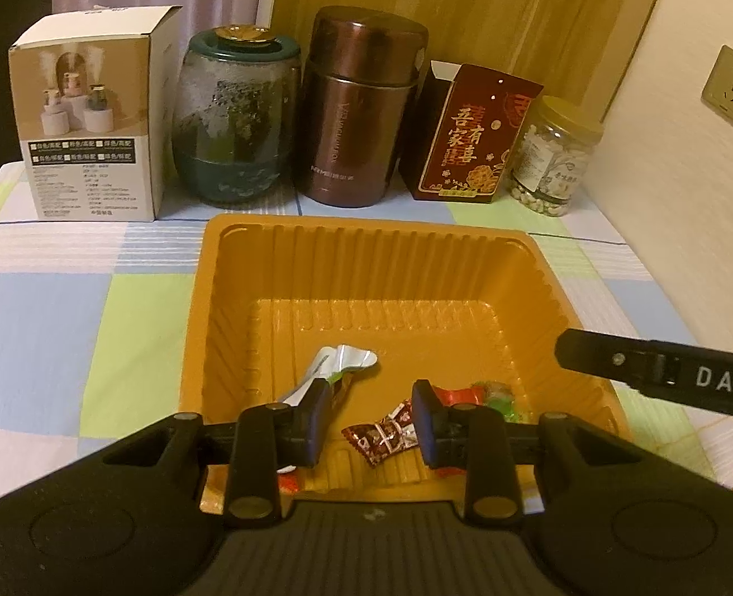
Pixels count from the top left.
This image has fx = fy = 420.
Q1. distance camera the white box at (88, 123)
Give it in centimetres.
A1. 26.6

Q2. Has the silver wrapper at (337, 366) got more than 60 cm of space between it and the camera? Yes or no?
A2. No

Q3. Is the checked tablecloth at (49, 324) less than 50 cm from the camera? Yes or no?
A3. Yes

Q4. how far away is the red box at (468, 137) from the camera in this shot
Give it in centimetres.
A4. 41.6

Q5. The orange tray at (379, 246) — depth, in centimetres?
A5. 32.4

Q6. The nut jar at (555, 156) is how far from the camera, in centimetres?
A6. 46.0

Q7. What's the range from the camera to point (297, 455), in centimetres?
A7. 9.6

